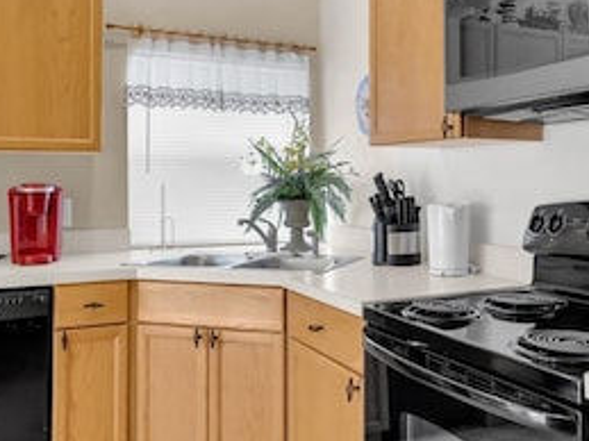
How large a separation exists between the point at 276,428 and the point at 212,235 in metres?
1.27

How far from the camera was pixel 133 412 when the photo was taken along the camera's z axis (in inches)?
107

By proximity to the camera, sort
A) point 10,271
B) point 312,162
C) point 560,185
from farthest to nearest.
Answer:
point 312,162 > point 10,271 > point 560,185

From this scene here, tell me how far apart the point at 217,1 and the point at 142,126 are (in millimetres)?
751

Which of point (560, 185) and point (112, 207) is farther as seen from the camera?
point (112, 207)

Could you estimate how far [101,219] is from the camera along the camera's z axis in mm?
3295

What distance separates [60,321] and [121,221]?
0.82 meters

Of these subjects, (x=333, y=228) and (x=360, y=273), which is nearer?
(x=360, y=273)

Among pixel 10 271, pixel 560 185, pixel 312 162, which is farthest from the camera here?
pixel 312 162

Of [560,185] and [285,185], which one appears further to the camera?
[285,185]

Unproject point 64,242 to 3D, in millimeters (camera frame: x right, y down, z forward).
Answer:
(-1020, 88, 3214)

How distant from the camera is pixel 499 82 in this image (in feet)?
5.71

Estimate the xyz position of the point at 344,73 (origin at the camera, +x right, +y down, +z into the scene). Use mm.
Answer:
(262, -748, 3385)

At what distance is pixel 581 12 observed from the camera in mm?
1462

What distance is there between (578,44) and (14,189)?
2.22m

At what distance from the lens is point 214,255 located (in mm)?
3215

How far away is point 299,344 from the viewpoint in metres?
2.34

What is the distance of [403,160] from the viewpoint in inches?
114

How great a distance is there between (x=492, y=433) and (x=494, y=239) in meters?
1.13

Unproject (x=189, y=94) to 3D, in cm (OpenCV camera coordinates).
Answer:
(-50, -63, 337)

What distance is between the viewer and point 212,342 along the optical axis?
2.56 m

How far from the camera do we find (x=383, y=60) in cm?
238

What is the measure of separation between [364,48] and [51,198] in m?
1.52
